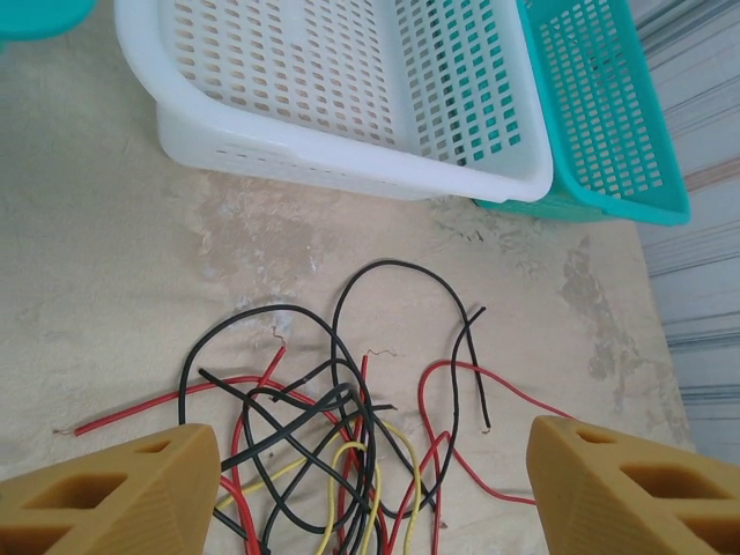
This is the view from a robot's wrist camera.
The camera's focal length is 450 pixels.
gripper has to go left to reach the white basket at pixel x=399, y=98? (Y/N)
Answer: N
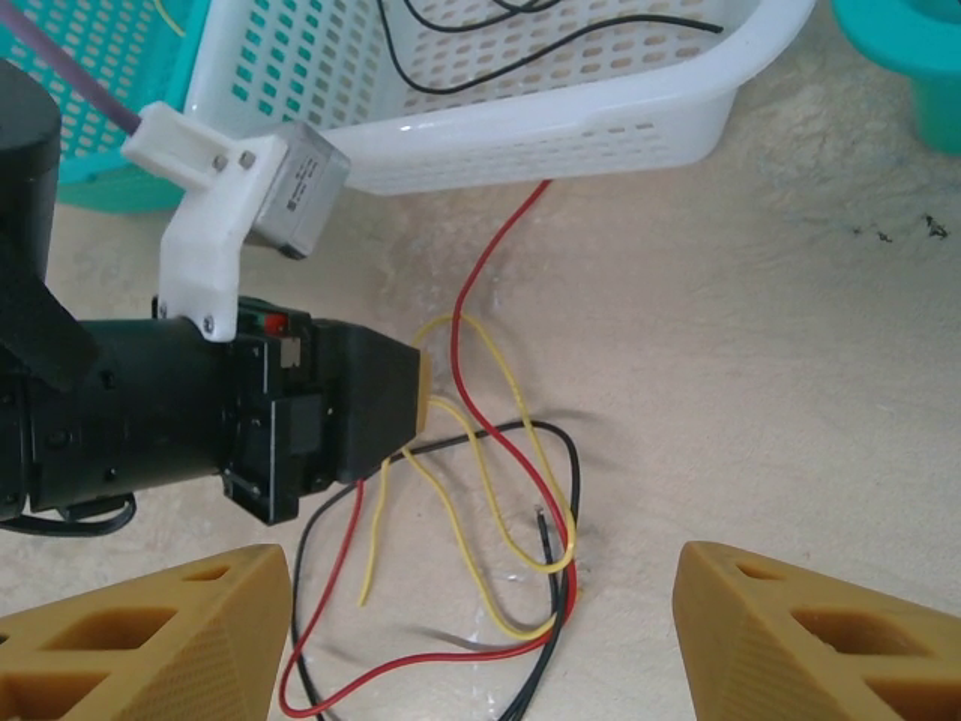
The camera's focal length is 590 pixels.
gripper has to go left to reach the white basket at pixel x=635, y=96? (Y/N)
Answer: N
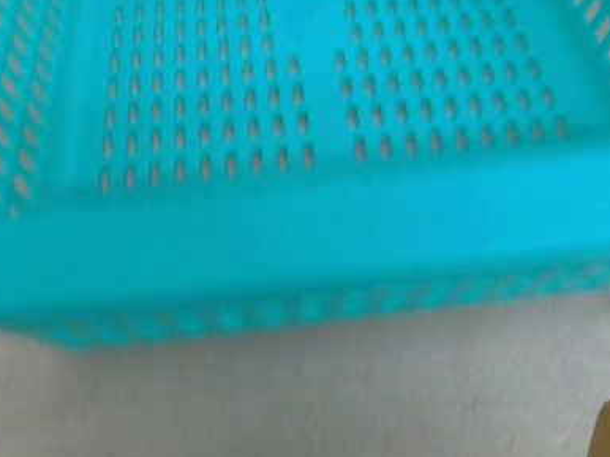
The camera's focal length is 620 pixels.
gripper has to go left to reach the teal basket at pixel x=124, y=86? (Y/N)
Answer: Y
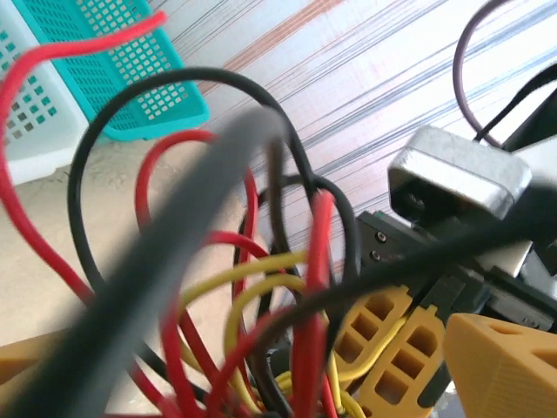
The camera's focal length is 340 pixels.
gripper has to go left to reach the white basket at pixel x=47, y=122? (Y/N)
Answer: Y
